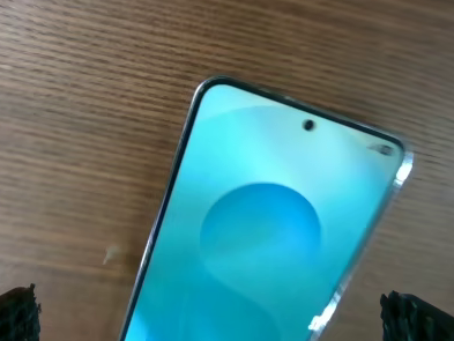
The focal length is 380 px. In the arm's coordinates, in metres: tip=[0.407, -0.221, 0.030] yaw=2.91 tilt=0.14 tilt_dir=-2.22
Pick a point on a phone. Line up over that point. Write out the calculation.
Phone: at (289, 176)
Going straight down, the gripper lands at: (210, 245)
Offset right in the image ≈ 0.025 m
Offset up in the image ≈ 0.025 m
Image right, in the arm's axes = (cos(yaw), sin(yaw)) = (cos(2.91), sin(2.91)) = (-0.973, 0.230)
Image up, in the arm's axes = (-sin(yaw), cos(yaw)) = (-0.230, -0.973)
Move = offset right * image right + offset up * image up = 0.025 * (-0.973, 0.230) + 0.025 * (-0.230, -0.973) = (-0.030, -0.019) m
Target = tip + move = (0.407, -0.221) + (-0.030, -0.019) = (0.377, -0.240) m
Length of the move = sqrt((-0.030)^2 + (-0.019)^2) = 0.036 m
Lined up already (within 0.02 m)? 0.036 >= 0.02, so no
